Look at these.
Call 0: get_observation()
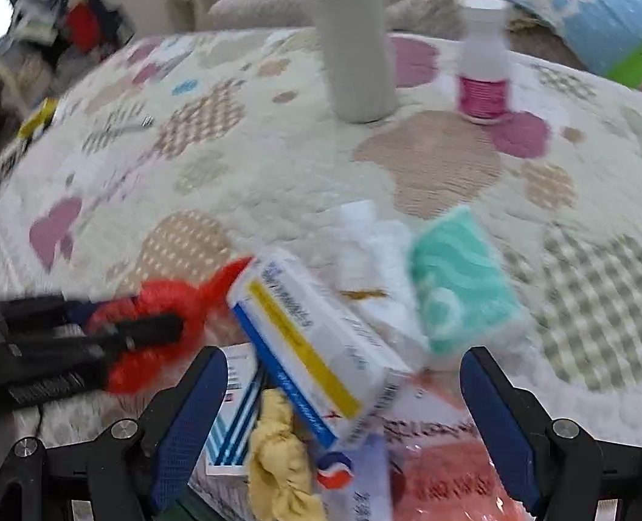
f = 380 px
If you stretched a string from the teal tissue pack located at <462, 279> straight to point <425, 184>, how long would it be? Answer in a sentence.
Measured point to point, the teal tissue pack located at <462, 279> and point <425, 184> are 11.3 cm apart.
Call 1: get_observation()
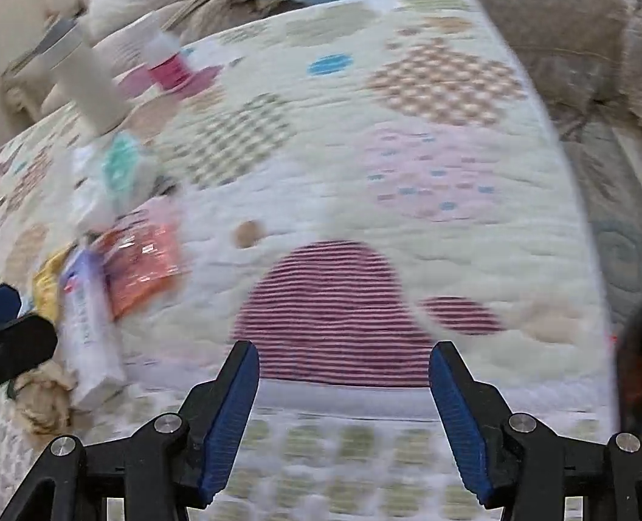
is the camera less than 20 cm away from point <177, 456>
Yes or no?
Yes.
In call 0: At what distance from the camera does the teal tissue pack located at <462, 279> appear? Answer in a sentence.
The estimated depth of the teal tissue pack located at <462, 279> from the camera is 17.0 cm.
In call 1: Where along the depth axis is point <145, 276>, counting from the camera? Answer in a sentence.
The distance between the lens and point <145, 276> is 23.6 cm.
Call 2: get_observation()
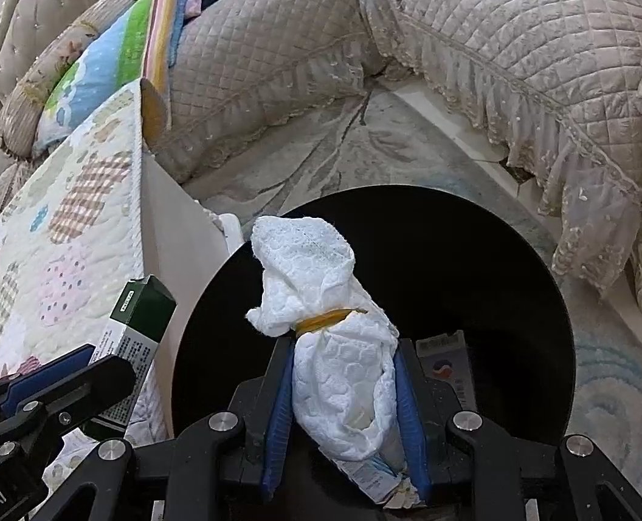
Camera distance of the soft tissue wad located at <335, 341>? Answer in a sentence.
Along the camera's viewing axis, the soft tissue wad located at <335, 341> is 10.9 cm out.
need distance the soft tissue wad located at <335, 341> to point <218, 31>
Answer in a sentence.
The segment joining the soft tissue wad located at <335, 341> and point <218, 31> has a length of 100.4 cm.
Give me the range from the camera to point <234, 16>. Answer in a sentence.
From the lens, point <234, 16> is about 83.4 cm away.
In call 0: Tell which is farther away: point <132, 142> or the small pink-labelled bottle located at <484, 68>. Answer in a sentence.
For point <132, 142> versus the small pink-labelled bottle located at <484, 68>, the deeper object is point <132, 142>.
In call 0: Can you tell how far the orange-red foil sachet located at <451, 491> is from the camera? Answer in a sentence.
From where the picture was taken, the orange-red foil sachet located at <451, 491> is about 13.9 cm away.
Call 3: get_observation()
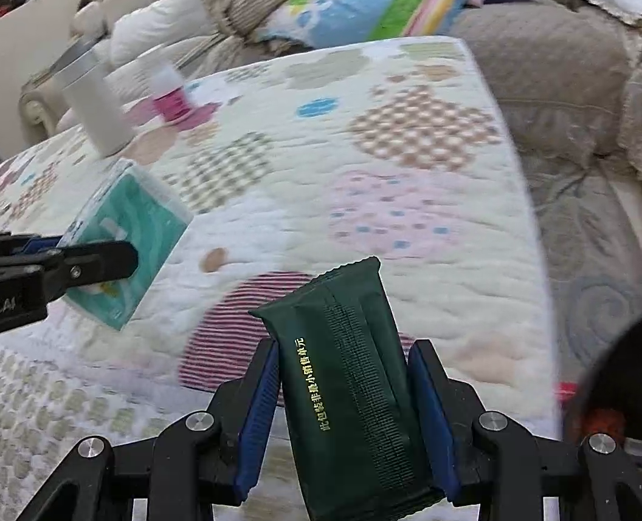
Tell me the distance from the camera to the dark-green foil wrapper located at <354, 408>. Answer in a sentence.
The depth of the dark-green foil wrapper located at <354, 408> is 10.1 cm.
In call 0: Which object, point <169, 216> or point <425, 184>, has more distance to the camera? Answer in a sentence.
Of the two, point <169, 216> and point <425, 184>, the farther is point <169, 216>.
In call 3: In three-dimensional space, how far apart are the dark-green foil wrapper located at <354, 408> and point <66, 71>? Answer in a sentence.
Taking depth into account, the dark-green foil wrapper located at <354, 408> and point <66, 71> are 50.4 cm apart.
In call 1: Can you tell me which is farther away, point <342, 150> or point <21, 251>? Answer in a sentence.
Looking at point <342, 150> and point <21, 251>, the one further back is point <21, 251>.
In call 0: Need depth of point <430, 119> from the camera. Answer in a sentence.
The distance from the camera to point <430, 119> comes out to 30.4 cm.
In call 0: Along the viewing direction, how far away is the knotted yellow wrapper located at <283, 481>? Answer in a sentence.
Looking through the camera, the knotted yellow wrapper located at <283, 481> is about 14.1 cm away.
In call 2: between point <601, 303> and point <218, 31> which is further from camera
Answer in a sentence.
Depth comparison of point <601, 303> and point <218, 31>: the farther is point <218, 31>.
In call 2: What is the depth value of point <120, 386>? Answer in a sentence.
The estimated depth of point <120, 386> from the camera is 13.1 cm.
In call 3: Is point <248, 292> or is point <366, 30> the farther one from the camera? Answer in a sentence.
In terms of distance to the camera, between point <248, 292> and point <366, 30> the larger belongs to point <366, 30>.
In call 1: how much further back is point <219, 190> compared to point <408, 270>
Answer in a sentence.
Compared with point <408, 270>, point <219, 190> is farther from the lens by 8.1 cm.
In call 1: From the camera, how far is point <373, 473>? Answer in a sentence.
Point <373, 473> sits 14.6 cm from the camera.
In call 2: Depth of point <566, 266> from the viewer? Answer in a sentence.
The camera is separated from point <566, 266> by 50.6 cm.
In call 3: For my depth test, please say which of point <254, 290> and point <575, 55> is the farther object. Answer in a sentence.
Of point <254, 290> and point <575, 55>, the one with the larger depth is point <575, 55>.
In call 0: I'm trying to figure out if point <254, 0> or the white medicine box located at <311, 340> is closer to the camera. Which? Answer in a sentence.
Between point <254, 0> and the white medicine box located at <311, 340>, the lens is nearest to the white medicine box located at <311, 340>.
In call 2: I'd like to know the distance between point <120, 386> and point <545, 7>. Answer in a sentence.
Point <120, 386> and point <545, 7> sit about 62.7 cm from each other.
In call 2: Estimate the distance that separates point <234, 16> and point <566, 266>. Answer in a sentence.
Going straight from point <234, 16> to point <566, 266> covers 96.9 cm.
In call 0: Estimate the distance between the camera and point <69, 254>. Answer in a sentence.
In camera coordinates, point <69, 254> has a depth of 31.9 cm.
